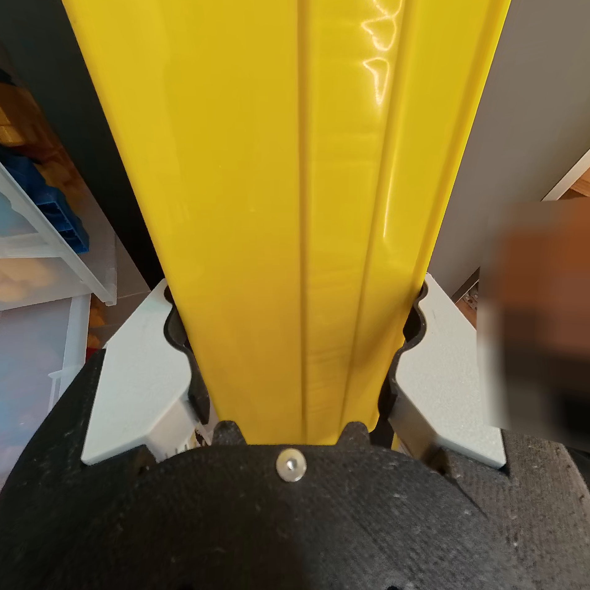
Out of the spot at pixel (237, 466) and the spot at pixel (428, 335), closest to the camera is the spot at pixel (237, 466).
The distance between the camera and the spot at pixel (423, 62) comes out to 6.7 cm.
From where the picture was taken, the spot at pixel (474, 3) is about 6.2 cm away.
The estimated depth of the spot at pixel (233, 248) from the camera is 8.6 cm.
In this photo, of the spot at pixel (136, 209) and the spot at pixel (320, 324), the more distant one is the spot at pixel (136, 209).
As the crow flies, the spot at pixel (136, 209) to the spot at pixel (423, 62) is 22.9 cm.
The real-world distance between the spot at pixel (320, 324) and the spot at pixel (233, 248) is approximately 5.0 cm.
